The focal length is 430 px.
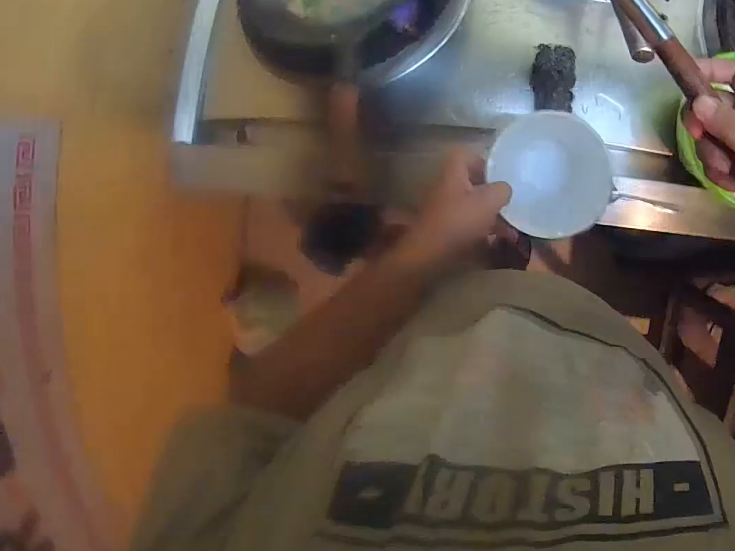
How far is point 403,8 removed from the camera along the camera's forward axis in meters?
0.531

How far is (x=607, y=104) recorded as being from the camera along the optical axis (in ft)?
1.771

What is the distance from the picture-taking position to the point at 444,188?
14.56 inches

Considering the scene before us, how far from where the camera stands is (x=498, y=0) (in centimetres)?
56.4

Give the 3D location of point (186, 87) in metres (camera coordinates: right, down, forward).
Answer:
(-0.344, -0.322, 0.676)

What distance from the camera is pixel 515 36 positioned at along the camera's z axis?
56.4 cm

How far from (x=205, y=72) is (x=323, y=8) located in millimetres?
255

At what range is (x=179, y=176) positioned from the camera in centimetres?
96.3

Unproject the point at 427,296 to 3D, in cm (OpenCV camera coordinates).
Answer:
(5.1, 1.8, 36.9)

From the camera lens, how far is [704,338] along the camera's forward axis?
2.197 feet

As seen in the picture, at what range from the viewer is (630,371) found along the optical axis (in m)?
0.248

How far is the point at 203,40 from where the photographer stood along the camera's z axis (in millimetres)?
662

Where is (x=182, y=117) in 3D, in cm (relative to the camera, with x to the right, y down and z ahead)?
(-34.5, -26.9, 68.6)
